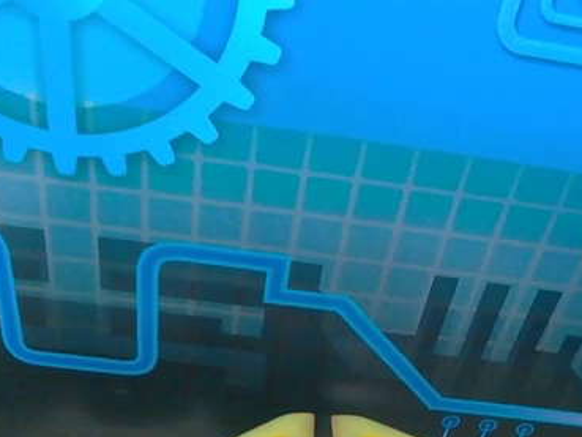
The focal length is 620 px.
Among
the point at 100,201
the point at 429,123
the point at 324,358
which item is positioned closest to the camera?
the point at 429,123

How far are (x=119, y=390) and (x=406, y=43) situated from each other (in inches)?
15.69

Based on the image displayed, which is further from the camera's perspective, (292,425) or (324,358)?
(324,358)

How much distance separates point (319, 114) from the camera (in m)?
0.41

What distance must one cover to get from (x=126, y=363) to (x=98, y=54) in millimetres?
280

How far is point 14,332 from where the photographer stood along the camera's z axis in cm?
53.6

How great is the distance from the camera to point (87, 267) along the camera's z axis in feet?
1.62

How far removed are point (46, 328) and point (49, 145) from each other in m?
0.18

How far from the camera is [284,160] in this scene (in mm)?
433

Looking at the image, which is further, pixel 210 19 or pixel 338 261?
pixel 338 261

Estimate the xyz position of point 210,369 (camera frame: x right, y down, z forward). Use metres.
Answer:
(-0.071, 0.135, 0.552)

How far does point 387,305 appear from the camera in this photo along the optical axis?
1.645 feet

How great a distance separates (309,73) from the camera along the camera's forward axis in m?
0.40

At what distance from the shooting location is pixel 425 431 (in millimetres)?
588

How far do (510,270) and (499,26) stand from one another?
0.20m

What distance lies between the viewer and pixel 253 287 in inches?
19.63

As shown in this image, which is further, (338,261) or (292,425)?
(338,261)

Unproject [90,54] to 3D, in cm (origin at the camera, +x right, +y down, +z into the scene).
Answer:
(-12.7, -10.4, 39.8)

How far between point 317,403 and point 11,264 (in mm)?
290

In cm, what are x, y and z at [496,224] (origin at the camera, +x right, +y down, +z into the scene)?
(15.3, 0.5, 45.4)

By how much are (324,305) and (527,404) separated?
0.22 meters

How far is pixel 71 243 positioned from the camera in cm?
48.2

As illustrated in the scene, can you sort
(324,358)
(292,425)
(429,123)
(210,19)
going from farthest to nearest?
(324,358)
(429,123)
(210,19)
(292,425)
